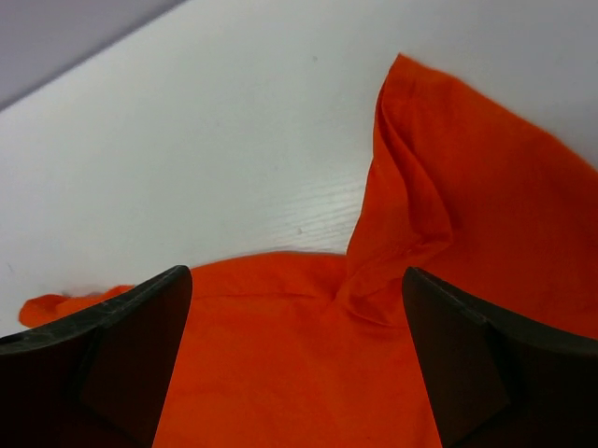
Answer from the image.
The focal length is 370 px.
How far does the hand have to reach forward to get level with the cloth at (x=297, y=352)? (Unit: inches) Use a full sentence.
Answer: The forward offset of the cloth at (x=297, y=352) from the gripper's fingertips along the gripper's axis is 1.1 in.
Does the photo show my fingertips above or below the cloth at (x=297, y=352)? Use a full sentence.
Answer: The fingertips appear above the cloth at (x=297, y=352) in the photo.
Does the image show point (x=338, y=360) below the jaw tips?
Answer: Yes.
